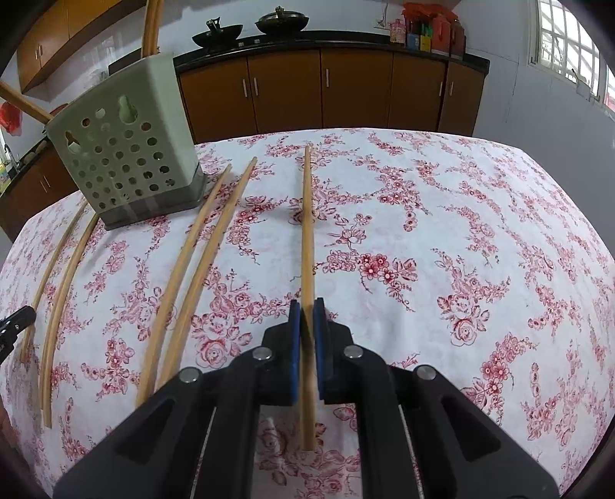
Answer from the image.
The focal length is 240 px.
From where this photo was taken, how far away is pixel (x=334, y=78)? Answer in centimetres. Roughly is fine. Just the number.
102
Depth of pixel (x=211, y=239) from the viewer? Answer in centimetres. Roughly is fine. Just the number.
17
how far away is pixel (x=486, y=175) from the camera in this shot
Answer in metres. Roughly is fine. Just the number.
0.23
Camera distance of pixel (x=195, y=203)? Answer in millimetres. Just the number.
200
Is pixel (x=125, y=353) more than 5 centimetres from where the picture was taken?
yep
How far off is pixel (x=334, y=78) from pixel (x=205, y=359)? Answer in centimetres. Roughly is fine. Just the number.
136
